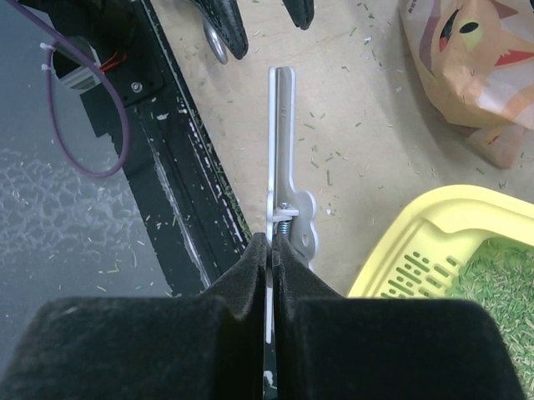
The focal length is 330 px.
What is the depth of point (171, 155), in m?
0.421
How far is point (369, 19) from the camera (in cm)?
38.8
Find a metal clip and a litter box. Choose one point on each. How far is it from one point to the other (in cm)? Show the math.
Metal clip: pixel (292, 208), depth ~ 15.1 cm
Litter box: pixel (435, 237), depth ~ 28.2 cm
Gap across the image ~ 13.4 cm
Depth gap = 28.2 - 15.1 = 13.1 cm
Straight-line distance = sqrt(gap across the image**2 + depth gap**2) = sqrt(13.4**2 + 13.1**2) = 18.7 cm
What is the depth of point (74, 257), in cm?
43.3
